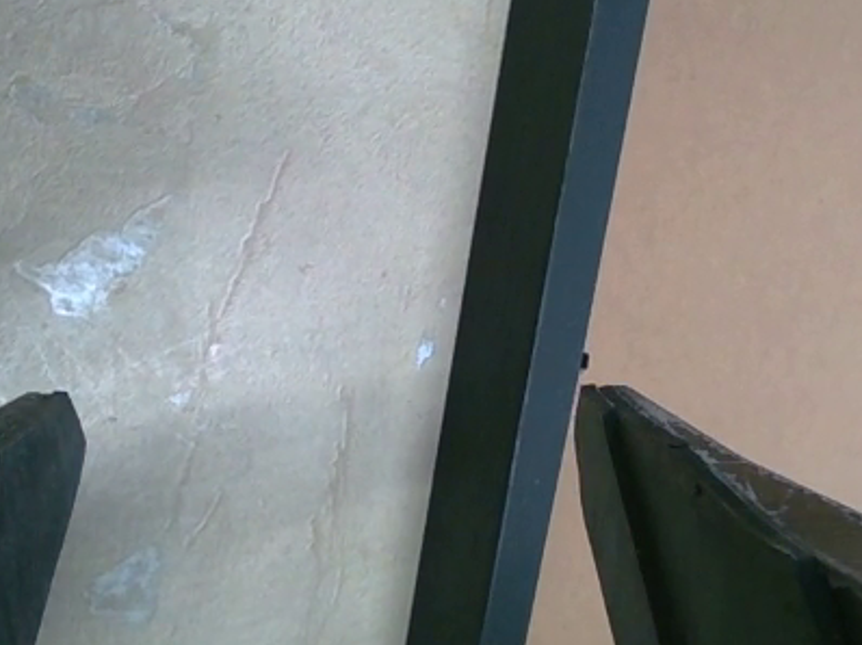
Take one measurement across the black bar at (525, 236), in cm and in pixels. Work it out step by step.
Real size ≈ 3.0 cm
Edges: (474, 227), (600, 251)
Apparent size = sqrt((600 - 474)^2 + (251 - 227)^2) = 128 px
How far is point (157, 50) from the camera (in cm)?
16.8
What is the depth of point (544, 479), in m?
0.225
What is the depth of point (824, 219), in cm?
29.5
